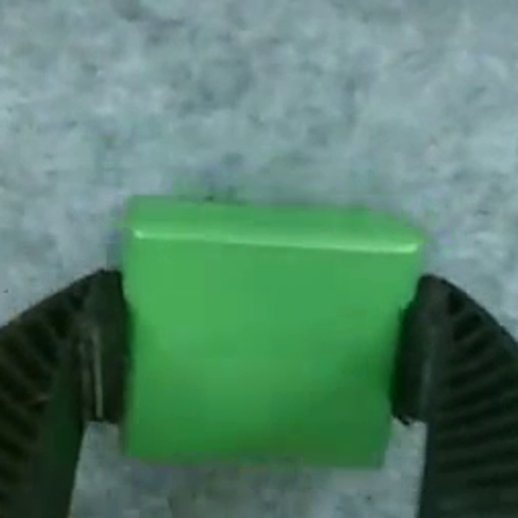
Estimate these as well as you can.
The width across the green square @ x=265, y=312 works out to 3.3 centimeters.
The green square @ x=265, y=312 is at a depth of 11.1 centimeters.
